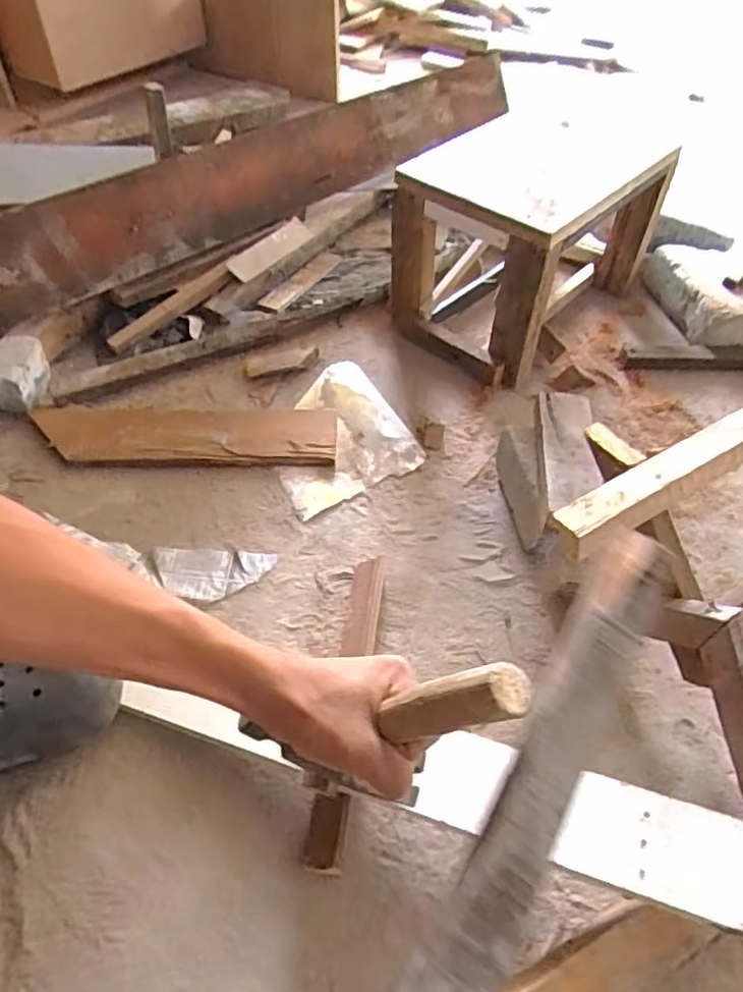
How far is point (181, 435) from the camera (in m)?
0.74
